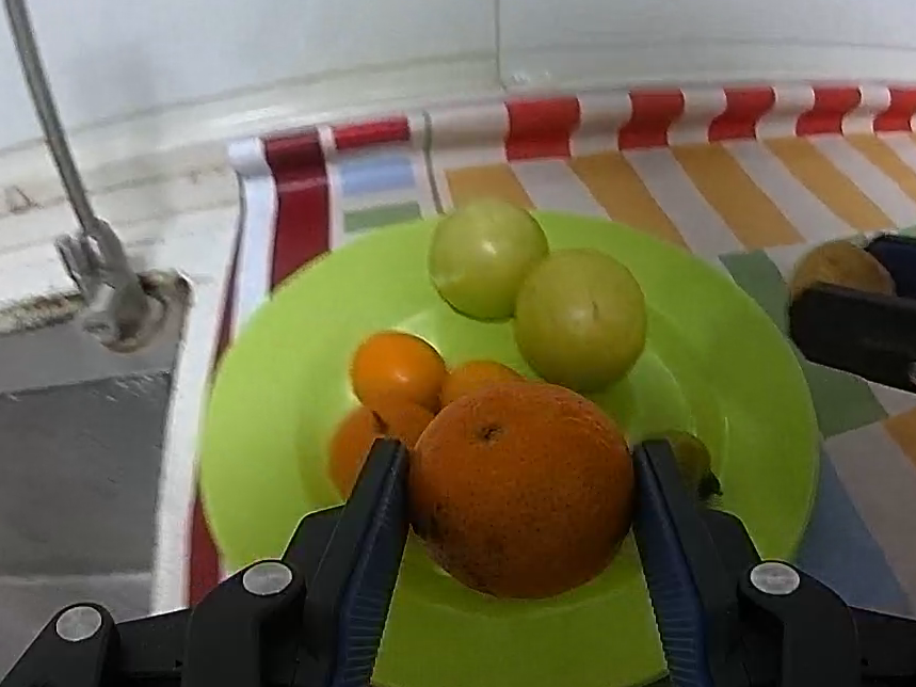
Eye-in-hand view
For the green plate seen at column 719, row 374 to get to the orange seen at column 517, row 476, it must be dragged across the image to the left.
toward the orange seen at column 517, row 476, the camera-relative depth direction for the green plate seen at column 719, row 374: closer
